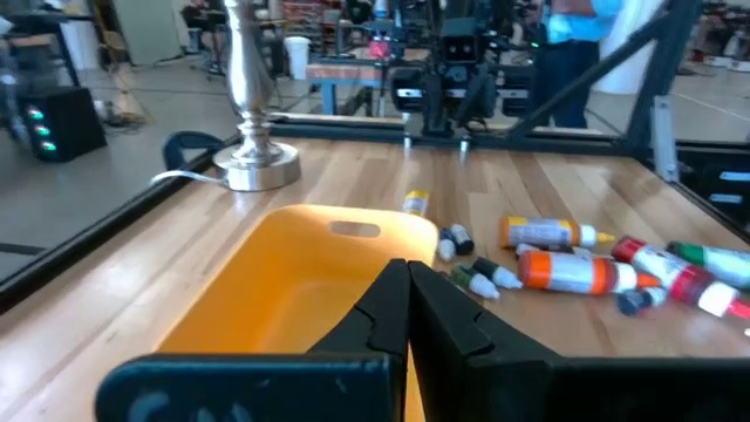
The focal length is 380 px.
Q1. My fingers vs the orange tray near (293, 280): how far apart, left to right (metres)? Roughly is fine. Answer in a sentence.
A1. Seen from the wrist camera, the orange tray near (293, 280) is offset from the fingertips by 0.09 metres left.

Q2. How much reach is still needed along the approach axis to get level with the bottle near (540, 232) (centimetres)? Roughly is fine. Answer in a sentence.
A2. The approach depth from the fingertips to the bottle near (540, 232) is about 28 centimetres.

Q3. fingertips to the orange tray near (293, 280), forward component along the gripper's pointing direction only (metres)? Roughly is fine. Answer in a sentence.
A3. Measured along the approach axis, the fingertips are short of the orange tray near (293, 280) by 0.21 metres.

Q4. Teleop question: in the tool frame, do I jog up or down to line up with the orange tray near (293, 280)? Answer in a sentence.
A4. To aim directly at the orange tray near (293, 280), the end effector must shift, in its own frame, down.

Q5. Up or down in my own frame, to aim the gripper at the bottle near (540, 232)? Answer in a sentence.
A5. For pointing at the bottle near (540, 232), the required vertical shift in the tool frame is down.

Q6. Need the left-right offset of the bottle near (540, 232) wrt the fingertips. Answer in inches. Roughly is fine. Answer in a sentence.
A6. The left-right offset of the bottle near (540, 232) with respect to the end effector is 6 inches right.

